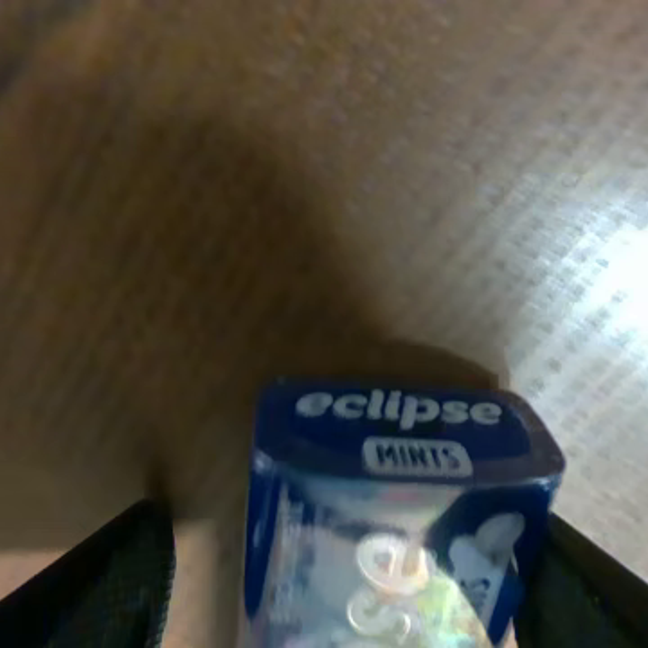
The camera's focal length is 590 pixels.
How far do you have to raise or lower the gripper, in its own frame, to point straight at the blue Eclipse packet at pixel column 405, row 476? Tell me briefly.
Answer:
Approximately 2.4 cm up.
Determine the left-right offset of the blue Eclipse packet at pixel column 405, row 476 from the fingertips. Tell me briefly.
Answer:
Close to 1.0 cm right.
